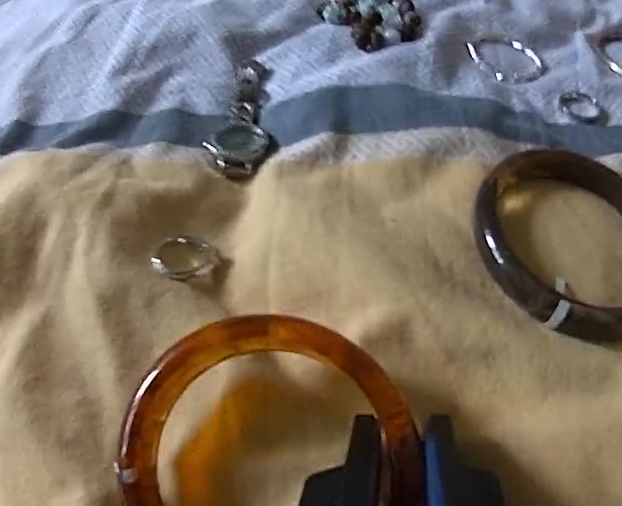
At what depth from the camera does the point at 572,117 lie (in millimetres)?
194

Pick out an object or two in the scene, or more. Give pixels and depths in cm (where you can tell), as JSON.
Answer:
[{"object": "beaded bracelet", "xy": [374, 15]}, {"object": "wristwatch", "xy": [240, 138], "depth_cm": 19.9}, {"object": "amber bangle", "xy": [213, 361]}, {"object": "small ring", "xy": [184, 256]}, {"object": "dark brown bangle", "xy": [575, 245]}]

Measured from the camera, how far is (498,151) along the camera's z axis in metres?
0.178

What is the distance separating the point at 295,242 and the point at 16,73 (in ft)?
0.726

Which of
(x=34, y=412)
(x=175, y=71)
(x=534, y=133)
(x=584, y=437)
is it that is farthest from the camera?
(x=175, y=71)

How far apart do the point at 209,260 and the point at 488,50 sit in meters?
0.167

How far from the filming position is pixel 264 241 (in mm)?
165

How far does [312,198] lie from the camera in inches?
6.77

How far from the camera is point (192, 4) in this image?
0.266 m

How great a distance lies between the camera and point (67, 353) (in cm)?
14.4

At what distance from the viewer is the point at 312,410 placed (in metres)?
0.126

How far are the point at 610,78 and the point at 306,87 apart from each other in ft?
0.501

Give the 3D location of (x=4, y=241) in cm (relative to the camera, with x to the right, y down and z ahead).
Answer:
(-11.4, -0.7, 16.3)

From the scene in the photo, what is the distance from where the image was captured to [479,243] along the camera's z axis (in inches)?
5.90

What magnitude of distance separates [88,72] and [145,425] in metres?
0.199

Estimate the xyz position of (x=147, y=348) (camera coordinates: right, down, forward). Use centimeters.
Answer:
(-4.9, 2.7, 14.4)

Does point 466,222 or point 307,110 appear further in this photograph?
point 307,110

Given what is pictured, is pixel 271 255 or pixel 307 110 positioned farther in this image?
pixel 307 110
